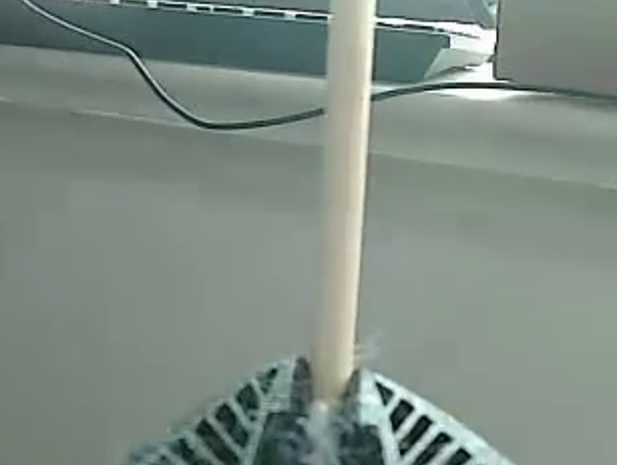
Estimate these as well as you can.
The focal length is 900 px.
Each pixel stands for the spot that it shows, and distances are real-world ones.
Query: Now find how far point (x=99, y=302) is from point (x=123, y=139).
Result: 94 millimetres
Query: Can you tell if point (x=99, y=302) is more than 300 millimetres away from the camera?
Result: yes
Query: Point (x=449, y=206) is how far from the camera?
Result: 391 millimetres
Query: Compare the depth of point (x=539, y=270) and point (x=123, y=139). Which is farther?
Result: point (x=123, y=139)
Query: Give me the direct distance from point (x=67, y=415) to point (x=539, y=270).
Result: 296 millimetres
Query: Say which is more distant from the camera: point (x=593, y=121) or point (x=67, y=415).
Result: point (x=67, y=415)
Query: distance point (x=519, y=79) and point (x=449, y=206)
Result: 69 millimetres
